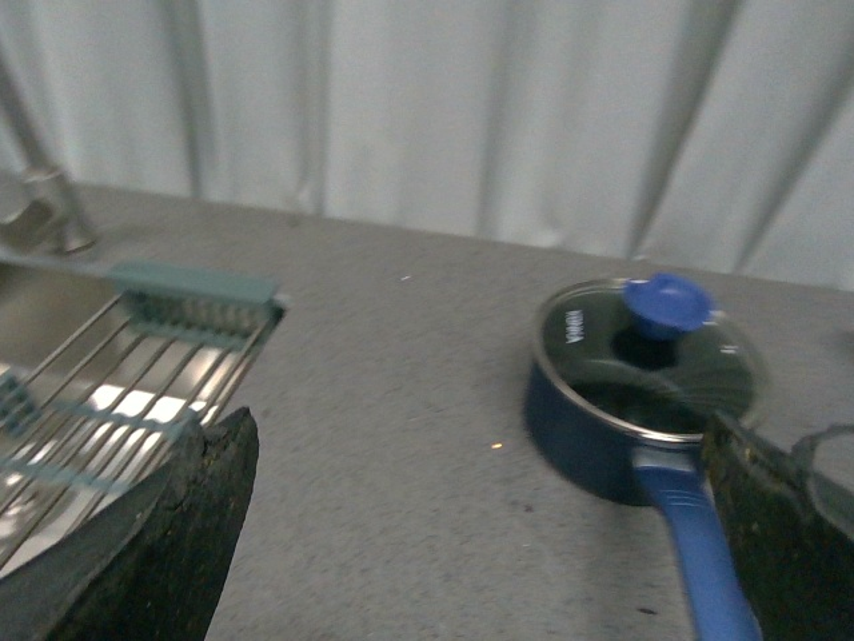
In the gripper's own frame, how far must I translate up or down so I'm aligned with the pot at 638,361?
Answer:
Down: 0.150 meters.
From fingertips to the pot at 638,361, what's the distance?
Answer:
Around 0.325 meters.
